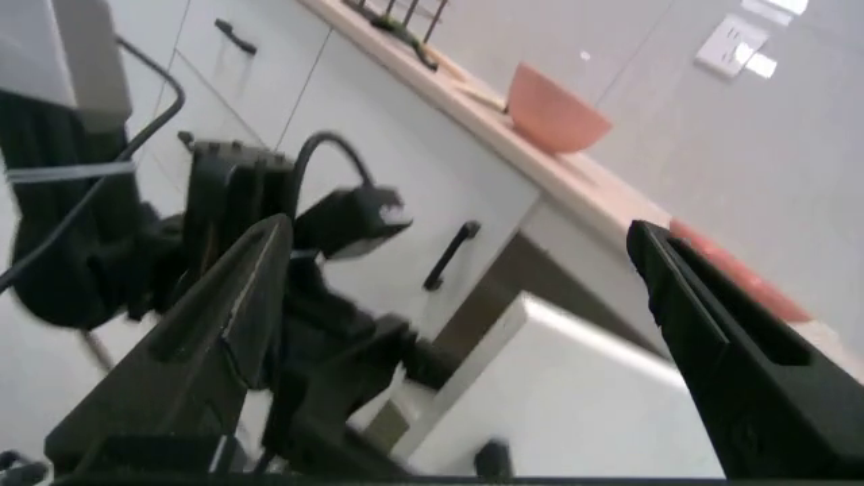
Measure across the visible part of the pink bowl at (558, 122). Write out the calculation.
Real span ~ 12.2 cm
Endpoints: (509, 91), (590, 143)
Span in pixels = sqrt((590 - 509)**2 + (143 - 91)**2) = 96 px
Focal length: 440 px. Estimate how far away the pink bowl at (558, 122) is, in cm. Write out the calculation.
Distance from the camera = focal length * real span / span in pixels = 440 * 12.2 / 96 = 55.9 cm
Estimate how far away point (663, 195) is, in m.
0.93
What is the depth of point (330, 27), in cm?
61.1
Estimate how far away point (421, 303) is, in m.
0.55
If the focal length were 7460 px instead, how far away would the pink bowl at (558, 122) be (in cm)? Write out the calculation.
Distance from the camera = focal length * real span / span in pixels = 7460 * 12.2 / 96 = 948.0 cm
